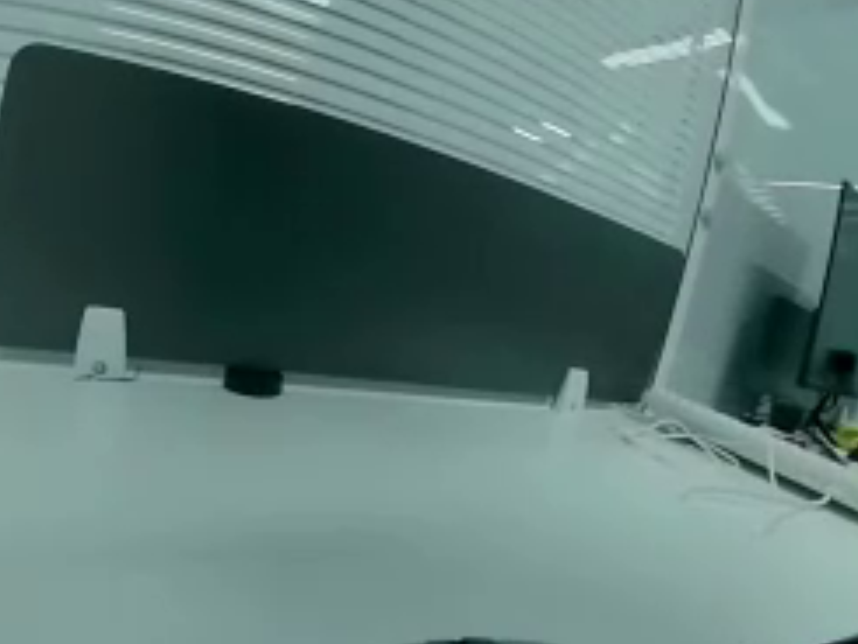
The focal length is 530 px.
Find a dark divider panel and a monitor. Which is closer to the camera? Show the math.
Dark divider panel: pixel (330, 260), depth ≈ 46.5 cm
Monitor: pixel (852, 292), depth ≈ 78.6 cm
Depths: 46.5 < 78.6
Closer: dark divider panel
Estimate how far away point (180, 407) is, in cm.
37.6
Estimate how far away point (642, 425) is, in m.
0.686
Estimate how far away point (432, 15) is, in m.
0.456
